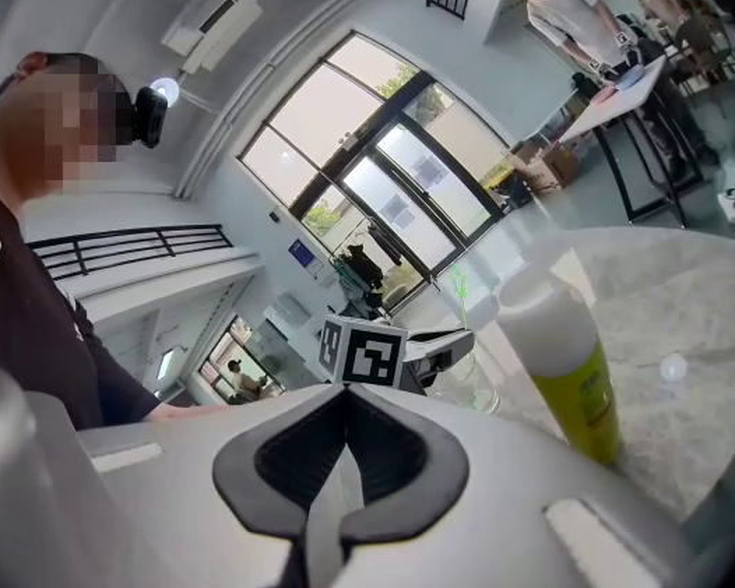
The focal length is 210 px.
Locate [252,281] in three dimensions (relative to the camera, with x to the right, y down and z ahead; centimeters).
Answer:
(-222.4, -22.7, 371.9)

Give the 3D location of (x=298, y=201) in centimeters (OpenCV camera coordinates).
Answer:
(-121.3, -163.9, 341.0)

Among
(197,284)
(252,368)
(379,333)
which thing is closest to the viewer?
(379,333)

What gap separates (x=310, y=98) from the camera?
288.0 centimetres

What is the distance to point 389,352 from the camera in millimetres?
199

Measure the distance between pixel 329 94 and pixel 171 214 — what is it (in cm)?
360.0

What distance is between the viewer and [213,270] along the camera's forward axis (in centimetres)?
254.8

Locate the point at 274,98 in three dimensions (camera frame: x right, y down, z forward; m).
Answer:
(-1.643, -3.608, 2.749)

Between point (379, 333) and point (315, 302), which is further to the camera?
point (315, 302)

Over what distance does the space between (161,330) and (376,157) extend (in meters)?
4.639

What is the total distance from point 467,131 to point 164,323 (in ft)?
19.190

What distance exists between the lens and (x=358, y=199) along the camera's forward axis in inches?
131.36

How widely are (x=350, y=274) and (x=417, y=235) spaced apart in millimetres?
1304

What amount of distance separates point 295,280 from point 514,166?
4006 mm

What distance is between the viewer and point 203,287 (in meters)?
2.315

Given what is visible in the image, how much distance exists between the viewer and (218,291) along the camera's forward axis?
3.450m

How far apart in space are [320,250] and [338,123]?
7.492 feet

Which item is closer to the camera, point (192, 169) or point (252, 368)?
point (192, 169)

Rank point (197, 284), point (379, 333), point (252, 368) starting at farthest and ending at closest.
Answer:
1. point (252, 368)
2. point (197, 284)
3. point (379, 333)

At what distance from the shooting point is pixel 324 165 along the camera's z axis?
3.188m

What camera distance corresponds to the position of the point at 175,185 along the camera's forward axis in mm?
2868

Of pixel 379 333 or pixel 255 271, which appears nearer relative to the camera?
pixel 379 333

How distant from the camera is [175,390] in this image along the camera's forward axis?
14.262 feet
